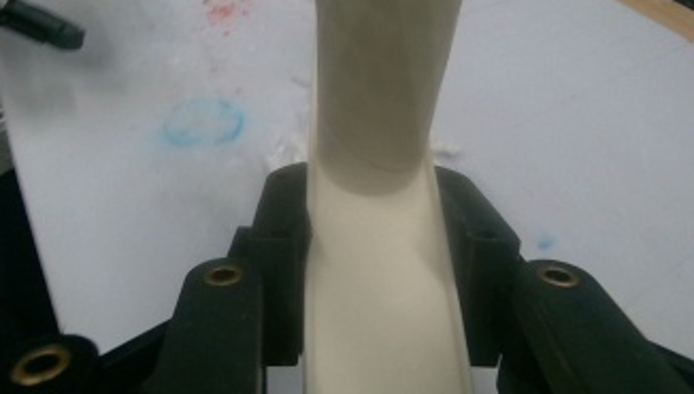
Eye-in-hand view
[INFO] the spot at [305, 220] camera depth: 3.4in
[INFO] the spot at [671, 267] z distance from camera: 9.8in
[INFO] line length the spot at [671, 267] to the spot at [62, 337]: 11.1in
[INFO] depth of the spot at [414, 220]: 3.6in
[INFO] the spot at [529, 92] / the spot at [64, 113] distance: 12.2in
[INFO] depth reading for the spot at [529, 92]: 13.0in
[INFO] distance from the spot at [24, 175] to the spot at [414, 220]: 9.8in
